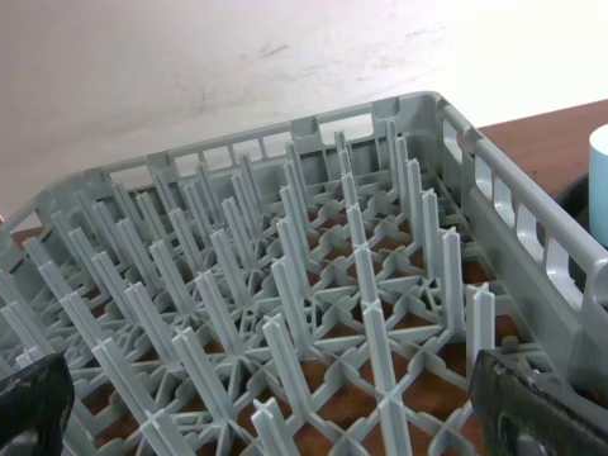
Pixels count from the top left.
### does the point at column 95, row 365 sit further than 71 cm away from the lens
no

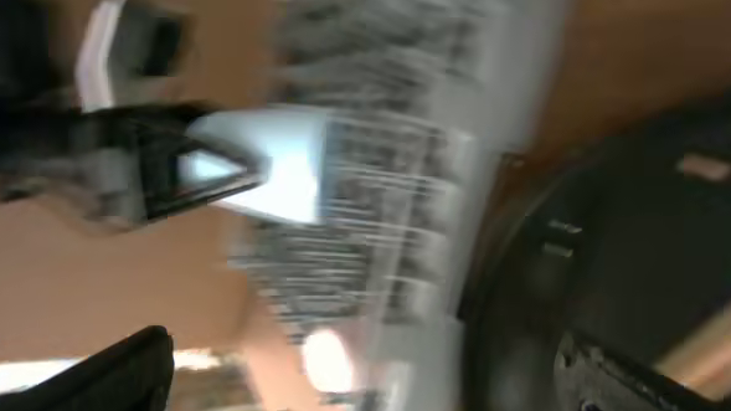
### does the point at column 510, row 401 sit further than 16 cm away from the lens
yes

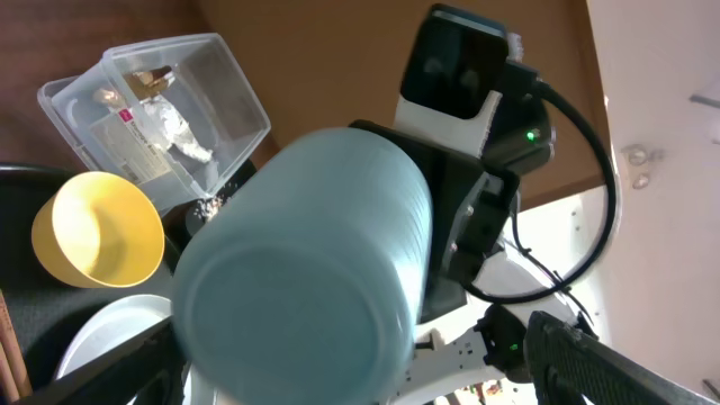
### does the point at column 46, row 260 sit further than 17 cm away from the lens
yes

